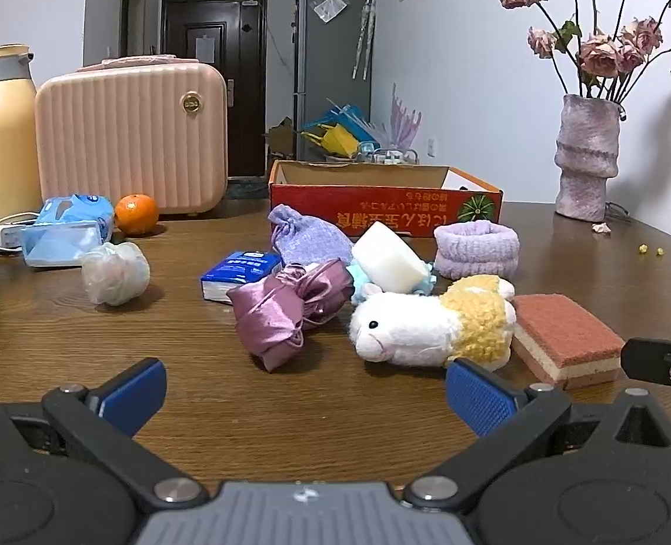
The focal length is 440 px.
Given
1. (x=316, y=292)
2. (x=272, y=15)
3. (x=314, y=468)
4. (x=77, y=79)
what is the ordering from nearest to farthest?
(x=314, y=468), (x=316, y=292), (x=77, y=79), (x=272, y=15)

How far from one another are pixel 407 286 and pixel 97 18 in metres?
3.17

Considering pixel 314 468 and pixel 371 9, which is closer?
pixel 314 468

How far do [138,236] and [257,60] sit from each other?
4.58 metres

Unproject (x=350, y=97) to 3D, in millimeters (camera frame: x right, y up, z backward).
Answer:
(121, 1302, -3112)

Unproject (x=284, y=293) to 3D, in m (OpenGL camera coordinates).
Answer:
(-0.035, -0.015, -0.305)

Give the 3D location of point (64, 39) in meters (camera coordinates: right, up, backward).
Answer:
(-1.712, 1.486, -2.125)

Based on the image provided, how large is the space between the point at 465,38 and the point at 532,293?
157.7cm

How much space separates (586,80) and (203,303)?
750 mm

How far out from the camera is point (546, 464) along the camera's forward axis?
64 millimetres

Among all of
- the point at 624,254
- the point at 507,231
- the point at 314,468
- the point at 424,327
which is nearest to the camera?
the point at 314,468

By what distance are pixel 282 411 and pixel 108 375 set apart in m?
0.13

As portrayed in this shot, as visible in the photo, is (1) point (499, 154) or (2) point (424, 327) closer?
(2) point (424, 327)

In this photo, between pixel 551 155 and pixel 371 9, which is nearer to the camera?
pixel 551 155

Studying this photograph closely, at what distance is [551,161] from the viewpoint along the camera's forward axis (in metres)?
1.18

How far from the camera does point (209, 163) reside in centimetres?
61.9

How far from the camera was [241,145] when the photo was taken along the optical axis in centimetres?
481.1

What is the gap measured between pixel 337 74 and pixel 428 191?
9.169ft

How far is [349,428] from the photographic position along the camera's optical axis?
0.25 meters

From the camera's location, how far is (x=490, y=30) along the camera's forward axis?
1409 mm

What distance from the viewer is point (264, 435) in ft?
0.80

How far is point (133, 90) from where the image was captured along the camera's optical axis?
55.1 cm

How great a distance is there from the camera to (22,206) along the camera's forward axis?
23.28 inches
